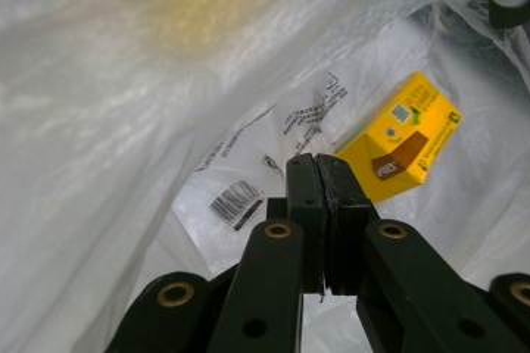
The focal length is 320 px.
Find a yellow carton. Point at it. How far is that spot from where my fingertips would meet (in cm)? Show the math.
Where the fingertips would meet: pixel (311, 182), depth ≈ 11.2 cm
Yellow carton: pixel (401, 138), depth ≈ 16.8 cm
Forward = object depth − fingertip depth = 16.8 − 11.2 = 5.6 cm
Right of the fingertips ≈ 5.2 cm
Down from the fingertips ≈ -2.2 cm
Total distance = √(forward² + right² + down²) = √(5.6² + 5.2² + (-2.2)²) = 8.0 cm
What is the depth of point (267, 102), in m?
0.26
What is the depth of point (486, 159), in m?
0.33
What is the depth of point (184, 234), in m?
0.23
